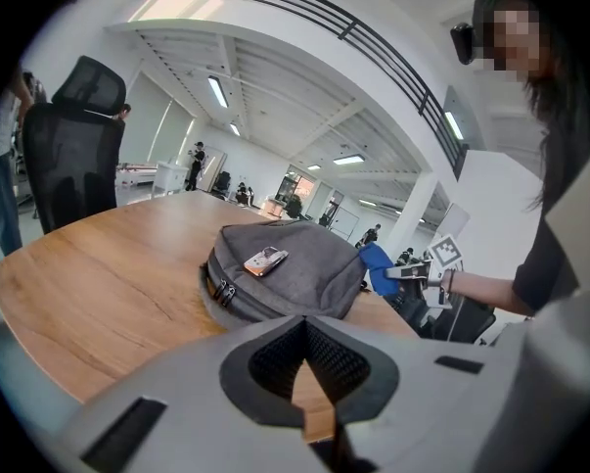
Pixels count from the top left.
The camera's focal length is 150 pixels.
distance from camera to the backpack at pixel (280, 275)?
0.23 m.
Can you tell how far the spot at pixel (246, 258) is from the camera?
0.25 m.
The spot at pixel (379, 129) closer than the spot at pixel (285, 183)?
Yes.
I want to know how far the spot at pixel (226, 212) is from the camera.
0.69 m.
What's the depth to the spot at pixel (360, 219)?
4.62 m.
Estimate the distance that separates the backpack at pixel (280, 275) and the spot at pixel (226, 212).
0.58 m.
